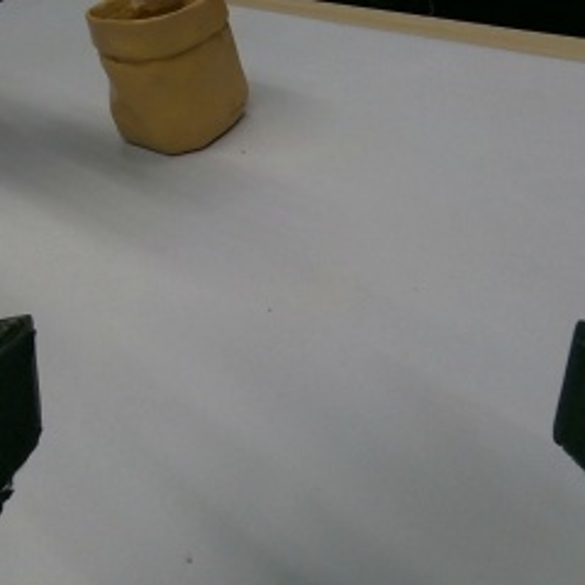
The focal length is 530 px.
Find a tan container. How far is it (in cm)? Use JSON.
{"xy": [169, 59], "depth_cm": 27.2}
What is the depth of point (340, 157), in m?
0.292
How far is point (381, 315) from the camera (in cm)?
21.0
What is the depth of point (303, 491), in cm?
16.5
